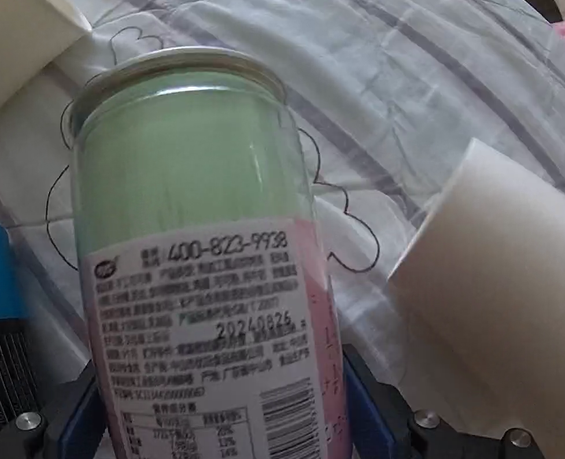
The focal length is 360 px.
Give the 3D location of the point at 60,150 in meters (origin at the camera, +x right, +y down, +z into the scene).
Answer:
(-0.099, -0.039, 0.138)

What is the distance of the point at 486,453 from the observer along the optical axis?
66 millimetres

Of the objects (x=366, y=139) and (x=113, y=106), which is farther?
(x=366, y=139)

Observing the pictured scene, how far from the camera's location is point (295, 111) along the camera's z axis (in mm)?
136

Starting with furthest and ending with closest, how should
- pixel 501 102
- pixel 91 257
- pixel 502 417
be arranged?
1. pixel 501 102
2. pixel 502 417
3. pixel 91 257

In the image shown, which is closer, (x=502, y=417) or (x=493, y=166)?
(x=493, y=166)

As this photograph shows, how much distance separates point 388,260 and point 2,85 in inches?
7.71

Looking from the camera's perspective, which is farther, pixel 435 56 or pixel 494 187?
pixel 435 56

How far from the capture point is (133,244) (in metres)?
0.07

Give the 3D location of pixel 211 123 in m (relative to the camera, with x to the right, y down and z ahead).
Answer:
(-0.015, -0.023, 0.073)

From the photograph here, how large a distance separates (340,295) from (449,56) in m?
0.12

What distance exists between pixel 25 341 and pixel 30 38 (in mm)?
135

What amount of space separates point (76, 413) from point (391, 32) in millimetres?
185

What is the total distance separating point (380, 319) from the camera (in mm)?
120

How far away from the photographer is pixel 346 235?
126 millimetres

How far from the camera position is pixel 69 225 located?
0.430ft

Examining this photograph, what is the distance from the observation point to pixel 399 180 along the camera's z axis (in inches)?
5.10

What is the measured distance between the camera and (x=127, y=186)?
0.222ft

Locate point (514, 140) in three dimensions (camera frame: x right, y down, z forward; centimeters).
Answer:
(10.4, -4.1, 13.0)

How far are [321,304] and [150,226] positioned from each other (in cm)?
4.1

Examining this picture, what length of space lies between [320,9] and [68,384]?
179 millimetres

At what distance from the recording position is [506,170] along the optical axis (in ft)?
0.26

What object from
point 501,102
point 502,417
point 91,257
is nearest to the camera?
point 91,257
